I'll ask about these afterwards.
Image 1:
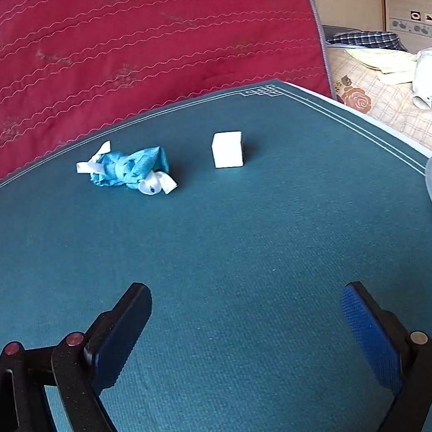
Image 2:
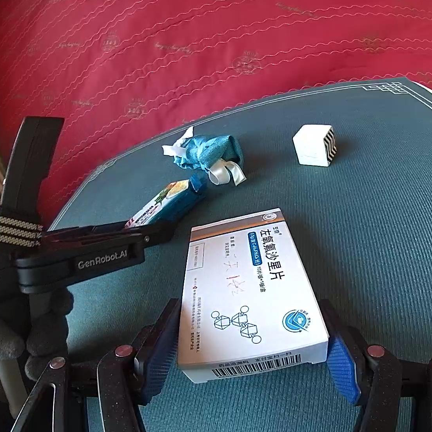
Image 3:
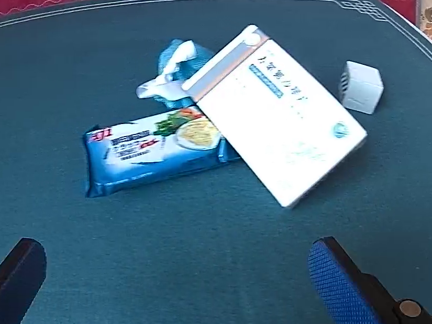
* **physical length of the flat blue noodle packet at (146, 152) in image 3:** 81 mm
